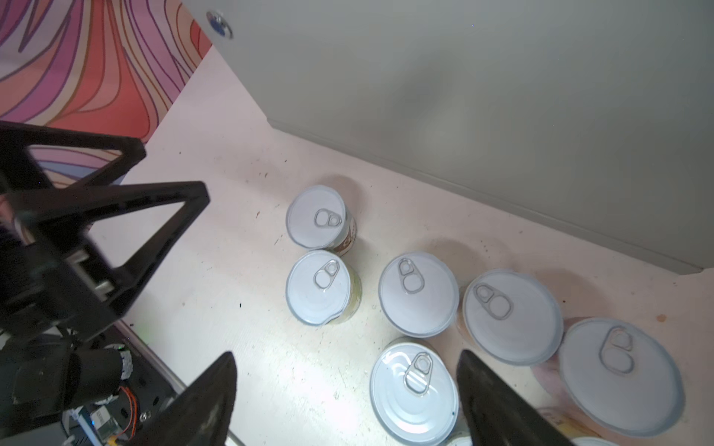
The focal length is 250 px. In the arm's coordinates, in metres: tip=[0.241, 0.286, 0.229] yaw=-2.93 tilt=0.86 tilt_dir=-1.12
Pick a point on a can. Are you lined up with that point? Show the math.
Can: at (321, 223)
Spot straight below the gripper: (389, 337)
Gap right in the image ≈ -0.066 m
Gap up in the image ≈ 0.115 m
Image right, in the arm's axes = (cos(yaw), sin(yaw)) = (cos(-2.93), sin(-2.93)) = (-0.978, -0.210)
Image up, in the arm's axes = (-sin(yaw), cos(yaw)) = (0.210, -0.978)
Move = gap right × image right + gap up × image up = -0.066 × (-0.978, -0.210) + 0.115 × (0.210, -0.978) = (0.089, -0.099) m
New position = tip + move = (0.241, 0.286) + (0.089, -0.099) = (0.330, 0.187) m
Length of the move = √(0.089² + (-0.099)²) = 0.133 m
Lined up (within 0.02 m)? 0.133 ≥ 0.02, so no
